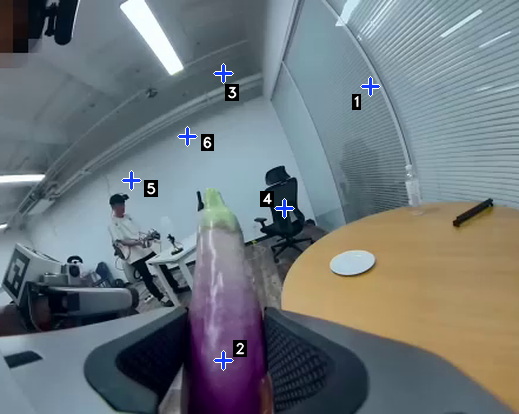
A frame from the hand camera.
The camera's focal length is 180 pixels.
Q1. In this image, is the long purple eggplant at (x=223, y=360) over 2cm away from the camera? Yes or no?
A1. Yes

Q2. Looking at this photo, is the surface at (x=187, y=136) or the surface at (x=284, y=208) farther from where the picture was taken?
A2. The surface at (x=187, y=136)

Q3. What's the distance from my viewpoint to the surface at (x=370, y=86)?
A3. ~100cm

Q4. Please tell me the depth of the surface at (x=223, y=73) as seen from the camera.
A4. ~293cm

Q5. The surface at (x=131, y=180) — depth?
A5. ~320cm

